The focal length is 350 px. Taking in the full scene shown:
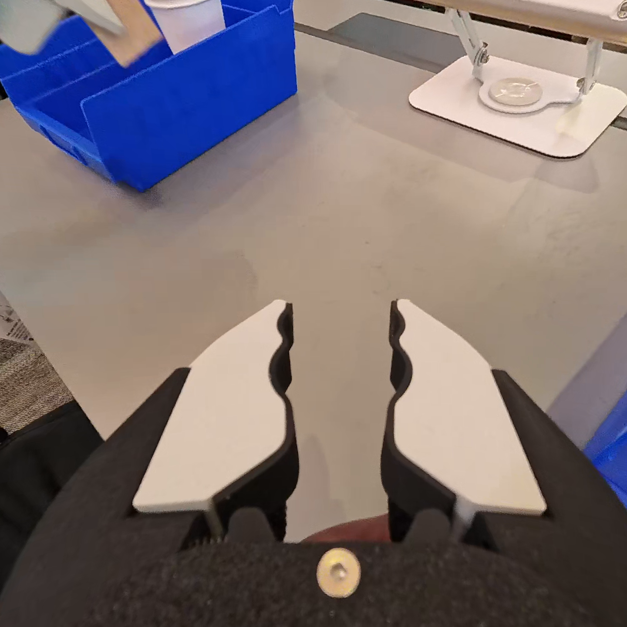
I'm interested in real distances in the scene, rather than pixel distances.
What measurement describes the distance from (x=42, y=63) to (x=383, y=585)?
0.63m

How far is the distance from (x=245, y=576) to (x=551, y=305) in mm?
301

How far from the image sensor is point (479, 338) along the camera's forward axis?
0.26 m

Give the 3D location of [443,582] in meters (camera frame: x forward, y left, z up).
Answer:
(0.045, -0.018, -0.037)

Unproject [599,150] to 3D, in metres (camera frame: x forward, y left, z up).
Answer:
(0.362, -0.312, 0.176)

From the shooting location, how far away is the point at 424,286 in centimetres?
29.6

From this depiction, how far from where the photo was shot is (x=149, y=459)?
7.1 centimetres

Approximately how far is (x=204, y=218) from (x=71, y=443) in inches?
11.83

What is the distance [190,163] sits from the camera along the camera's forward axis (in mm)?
449

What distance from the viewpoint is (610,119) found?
38.2 centimetres

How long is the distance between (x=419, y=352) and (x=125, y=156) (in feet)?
1.32

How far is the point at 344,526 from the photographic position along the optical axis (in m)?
0.20

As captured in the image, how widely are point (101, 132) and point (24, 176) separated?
0.649 feet

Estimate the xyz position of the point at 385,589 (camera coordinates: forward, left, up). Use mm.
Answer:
(45, -10, -38)

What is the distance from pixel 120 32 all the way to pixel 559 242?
0.38 m

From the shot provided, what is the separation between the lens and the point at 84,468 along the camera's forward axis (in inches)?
2.75

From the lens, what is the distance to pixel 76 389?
0.951 feet

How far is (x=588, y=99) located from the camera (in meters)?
0.41
